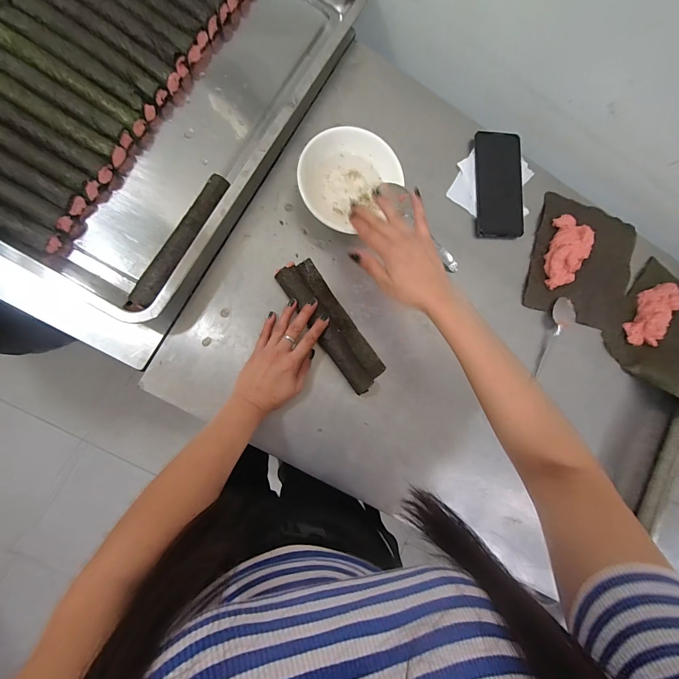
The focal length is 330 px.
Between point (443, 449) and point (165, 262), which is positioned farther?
point (443, 449)

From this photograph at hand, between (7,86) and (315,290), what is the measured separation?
1.456 feet

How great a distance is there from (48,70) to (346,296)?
46.6 cm

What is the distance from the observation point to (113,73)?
1.399ft

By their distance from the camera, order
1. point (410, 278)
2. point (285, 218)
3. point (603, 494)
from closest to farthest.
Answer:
point (603, 494)
point (410, 278)
point (285, 218)

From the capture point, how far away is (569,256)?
0.516 metres

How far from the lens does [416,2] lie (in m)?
0.499

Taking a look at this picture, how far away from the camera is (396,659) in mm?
152

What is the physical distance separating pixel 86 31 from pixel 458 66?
0.530m

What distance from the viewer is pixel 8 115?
40.2cm

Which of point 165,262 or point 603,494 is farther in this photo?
point 165,262

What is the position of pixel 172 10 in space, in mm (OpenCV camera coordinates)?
(-222, -437, 444)

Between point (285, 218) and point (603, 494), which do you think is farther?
point (285, 218)

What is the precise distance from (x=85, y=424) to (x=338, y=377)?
1.052 metres

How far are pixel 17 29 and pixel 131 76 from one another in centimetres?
13.4

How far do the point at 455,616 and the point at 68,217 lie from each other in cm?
55.5

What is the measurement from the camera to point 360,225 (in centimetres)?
40.8

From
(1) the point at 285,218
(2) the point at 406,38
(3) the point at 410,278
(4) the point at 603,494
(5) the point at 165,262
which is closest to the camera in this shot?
(4) the point at 603,494

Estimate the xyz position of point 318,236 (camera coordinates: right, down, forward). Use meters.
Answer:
(-0.031, -0.150, 0.487)

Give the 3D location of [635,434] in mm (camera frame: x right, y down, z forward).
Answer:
(492, 158, 555)

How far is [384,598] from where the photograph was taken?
0.182 m

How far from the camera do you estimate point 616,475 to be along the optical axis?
0.541 m

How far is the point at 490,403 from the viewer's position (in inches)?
13.79
